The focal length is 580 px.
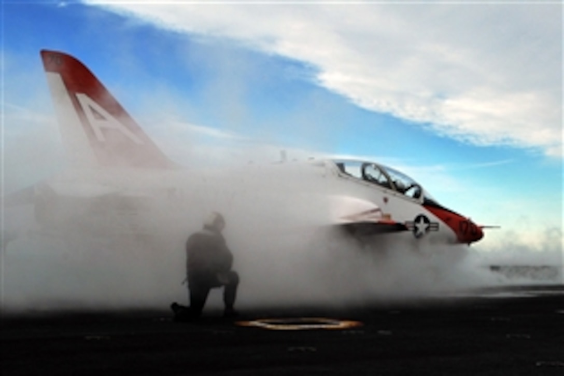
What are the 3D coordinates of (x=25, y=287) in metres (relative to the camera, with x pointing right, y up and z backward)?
(-8.20, -3.16, -18.39)

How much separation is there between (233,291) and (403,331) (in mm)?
4664

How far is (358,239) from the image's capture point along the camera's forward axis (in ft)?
67.7

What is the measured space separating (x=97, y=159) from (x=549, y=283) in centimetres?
3196

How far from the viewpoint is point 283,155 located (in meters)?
23.3

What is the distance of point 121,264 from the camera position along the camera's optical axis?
59.9 feet

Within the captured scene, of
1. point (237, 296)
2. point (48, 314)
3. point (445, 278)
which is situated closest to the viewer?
point (48, 314)

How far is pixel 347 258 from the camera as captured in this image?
20.2m

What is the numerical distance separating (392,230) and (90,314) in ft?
35.5

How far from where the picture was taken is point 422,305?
52.5 ft

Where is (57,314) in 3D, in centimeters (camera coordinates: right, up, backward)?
(-506, -284, -1301)

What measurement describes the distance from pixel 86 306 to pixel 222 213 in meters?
6.07

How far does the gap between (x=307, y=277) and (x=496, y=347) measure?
36.9 ft

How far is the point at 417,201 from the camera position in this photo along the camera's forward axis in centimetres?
2347

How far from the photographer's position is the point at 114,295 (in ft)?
57.5

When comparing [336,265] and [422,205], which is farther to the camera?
[422,205]

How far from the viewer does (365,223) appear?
20250 millimetres

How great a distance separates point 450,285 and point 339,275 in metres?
5.39

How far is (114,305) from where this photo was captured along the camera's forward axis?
15.7 metres

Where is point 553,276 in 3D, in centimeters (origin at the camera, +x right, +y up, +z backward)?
(2444, -794, -5188)

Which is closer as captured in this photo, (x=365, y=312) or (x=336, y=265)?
(x=365, y=312)

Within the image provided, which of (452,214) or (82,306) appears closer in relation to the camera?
(82,306)

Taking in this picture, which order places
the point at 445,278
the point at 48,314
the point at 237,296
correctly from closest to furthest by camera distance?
the point at 48,314
the point at 237,296
the point at 445,278
